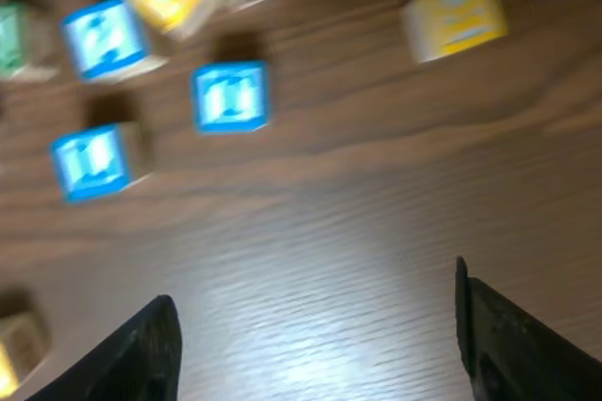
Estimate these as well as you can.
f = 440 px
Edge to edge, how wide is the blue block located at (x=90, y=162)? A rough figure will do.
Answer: 34 mm
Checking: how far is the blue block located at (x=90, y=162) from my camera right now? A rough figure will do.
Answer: 206 mm
